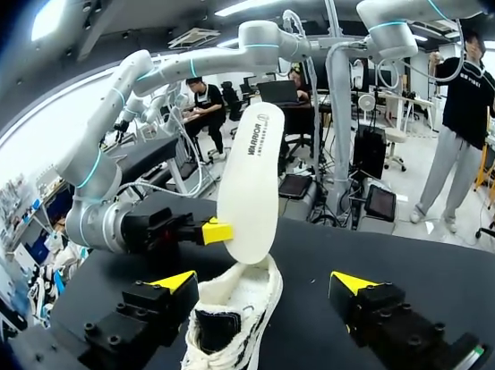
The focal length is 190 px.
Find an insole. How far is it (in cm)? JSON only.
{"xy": [251, 181], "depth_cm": 24.2}
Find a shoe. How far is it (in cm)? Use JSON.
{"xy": [228, 348], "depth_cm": 15.1}
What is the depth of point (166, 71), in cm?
43.1
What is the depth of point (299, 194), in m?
1.149
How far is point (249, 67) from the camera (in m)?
0.459
